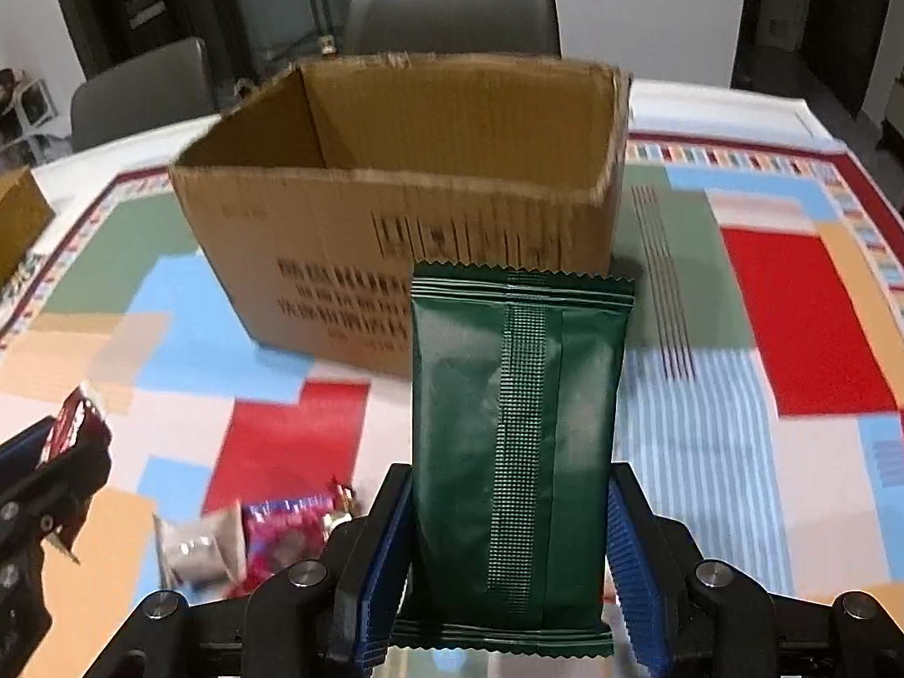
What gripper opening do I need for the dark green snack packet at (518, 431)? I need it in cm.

4.4 centimeters

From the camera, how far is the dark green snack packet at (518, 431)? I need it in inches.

4.4 inches

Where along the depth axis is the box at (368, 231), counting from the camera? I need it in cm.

21.8 centimeters

